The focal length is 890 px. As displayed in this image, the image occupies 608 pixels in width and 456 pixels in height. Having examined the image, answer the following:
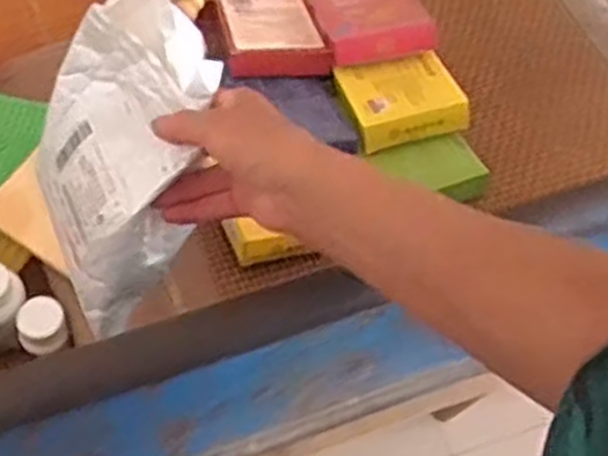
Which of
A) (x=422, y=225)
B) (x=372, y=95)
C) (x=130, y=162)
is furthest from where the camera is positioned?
(x=372, y=95)

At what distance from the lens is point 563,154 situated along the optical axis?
0.828 meters

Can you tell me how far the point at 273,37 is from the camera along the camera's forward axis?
2.663 feet

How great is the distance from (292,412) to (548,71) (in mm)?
407

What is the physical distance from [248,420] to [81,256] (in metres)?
0.235

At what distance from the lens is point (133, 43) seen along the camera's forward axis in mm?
524

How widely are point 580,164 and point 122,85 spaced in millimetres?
449

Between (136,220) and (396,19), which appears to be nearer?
(136,220)

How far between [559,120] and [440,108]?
0.505 ft

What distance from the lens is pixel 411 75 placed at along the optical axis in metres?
0.794

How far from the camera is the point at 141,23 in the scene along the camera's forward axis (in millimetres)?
516

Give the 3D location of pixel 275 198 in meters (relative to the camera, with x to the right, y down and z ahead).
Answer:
(-0.016, -0.016, 0.481)

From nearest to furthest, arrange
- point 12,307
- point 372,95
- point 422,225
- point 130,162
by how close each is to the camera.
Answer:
point 422,225
point 130,162
point 12,307
point 372,95

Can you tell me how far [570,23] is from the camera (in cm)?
88.8

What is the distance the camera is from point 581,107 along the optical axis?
0.857 m

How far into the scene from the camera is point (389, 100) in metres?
0.770

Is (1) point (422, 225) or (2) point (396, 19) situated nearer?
(1) point (422, 225)

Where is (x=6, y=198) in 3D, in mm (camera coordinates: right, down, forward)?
(-255, -25, 740)

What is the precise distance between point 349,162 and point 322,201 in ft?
0.080

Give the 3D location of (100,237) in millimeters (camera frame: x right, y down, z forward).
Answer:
(-131, 6, 561)

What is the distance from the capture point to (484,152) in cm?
81.0

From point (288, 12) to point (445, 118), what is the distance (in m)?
0.197

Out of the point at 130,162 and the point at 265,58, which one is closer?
the point at 130,162
